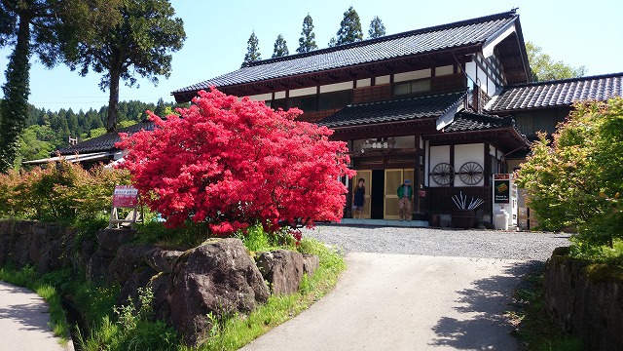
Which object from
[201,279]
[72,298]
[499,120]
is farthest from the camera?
[499,120]

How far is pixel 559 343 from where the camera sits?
429cm

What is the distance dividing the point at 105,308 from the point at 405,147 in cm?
1149

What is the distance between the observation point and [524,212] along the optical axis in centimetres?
1445

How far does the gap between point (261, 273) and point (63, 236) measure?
6.58m

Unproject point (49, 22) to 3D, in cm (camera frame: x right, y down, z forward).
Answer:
(-1219, -708, 1988)

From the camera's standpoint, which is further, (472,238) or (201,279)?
(472,238)

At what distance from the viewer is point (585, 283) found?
423cm

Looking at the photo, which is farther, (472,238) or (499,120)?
(499,120)

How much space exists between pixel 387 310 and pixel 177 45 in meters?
26.0

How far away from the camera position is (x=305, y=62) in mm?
22766

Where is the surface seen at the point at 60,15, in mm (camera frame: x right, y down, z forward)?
(-11477, -7332, 19578)

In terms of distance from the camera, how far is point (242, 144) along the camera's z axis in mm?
6832

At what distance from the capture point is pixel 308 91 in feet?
63.5

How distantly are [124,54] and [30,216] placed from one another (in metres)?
16.2

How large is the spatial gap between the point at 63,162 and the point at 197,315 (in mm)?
8094

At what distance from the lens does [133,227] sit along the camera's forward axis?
818cm

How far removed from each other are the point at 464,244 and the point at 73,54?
2113 cm

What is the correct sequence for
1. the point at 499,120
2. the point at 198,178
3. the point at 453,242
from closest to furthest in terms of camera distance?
the point at 198,178
the point at 453,242
the point at 499,120

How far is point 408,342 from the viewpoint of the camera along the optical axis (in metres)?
4.85

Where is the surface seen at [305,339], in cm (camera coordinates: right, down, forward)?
(-8, 198, 516)

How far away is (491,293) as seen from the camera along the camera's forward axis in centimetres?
619

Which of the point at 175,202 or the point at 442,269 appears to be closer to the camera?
the point at 175,202
